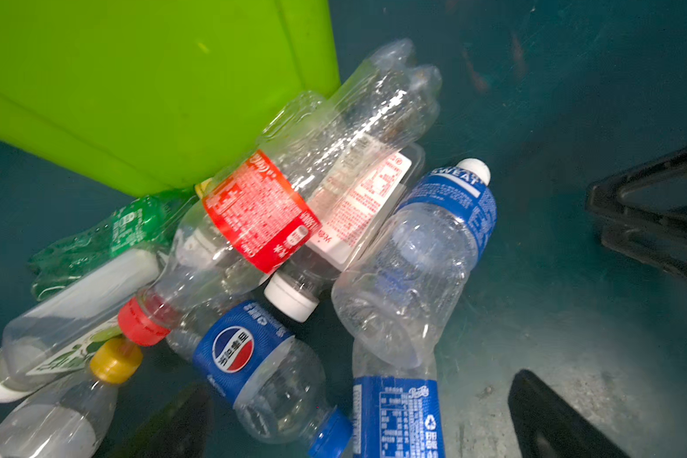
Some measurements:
### Will a move to the left bring the gripper farther from the red-labelled bottle at (260, 210)? (yes/no)
no

### Would a 3 cm forward shift leave the gripper's fingertips short of the blue-labelled bottle at (394, 415)? (yes/no)
yes

### If the robot picked up the blue-labelled bottle at (394, 415), which horizontal direction would it need to carry it to reach the green bottle at (89, 241)?
left

